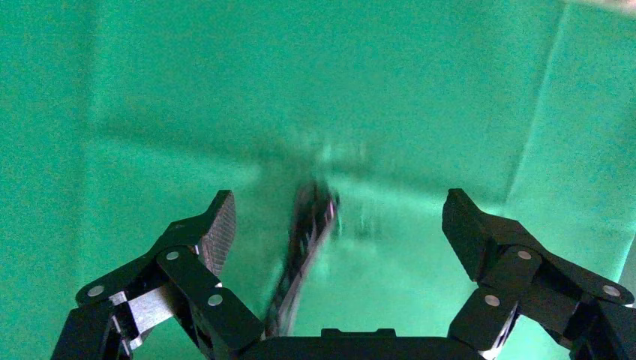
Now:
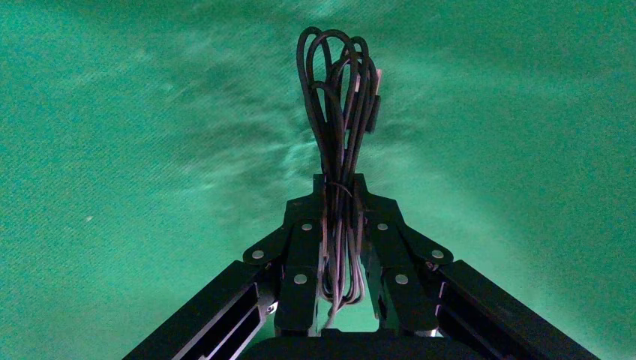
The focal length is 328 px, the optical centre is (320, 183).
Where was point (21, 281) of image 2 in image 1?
hidden
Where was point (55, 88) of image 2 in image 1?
[145, 197]
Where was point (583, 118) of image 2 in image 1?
hidden
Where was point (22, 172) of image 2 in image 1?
[115, 248]
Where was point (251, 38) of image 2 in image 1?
[272, 171]
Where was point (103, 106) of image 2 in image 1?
[173, 209]
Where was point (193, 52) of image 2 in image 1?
[234, 178]
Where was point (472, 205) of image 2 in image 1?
[418, 284]
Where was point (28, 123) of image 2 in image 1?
[125, 217]
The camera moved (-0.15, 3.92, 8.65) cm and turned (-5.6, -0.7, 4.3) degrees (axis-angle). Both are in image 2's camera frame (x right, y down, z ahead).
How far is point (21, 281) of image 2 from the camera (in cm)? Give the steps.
In image 1: hidden, so can't triangulate
Depth: about 16.4 cm
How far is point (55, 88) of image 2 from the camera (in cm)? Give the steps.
In image 1: (145, 197)
Lens distortion: small
Without the rotation = (145, 197) rotated by (5.6, 0.7, -4.3) degrees = (151, 178)
Shift in x = 151 - 55 = 96 px
Pixels from centre = 151 - 320 = -169 px
Depth = (focal length * move right - pixels from centre * move ahead) / shift = (328 * (-0.15) - (-169) * 8.65) / 96 = (-49.2 - (-1461.85)) / 96 = 1412.65 / 96 = 14.7 cm
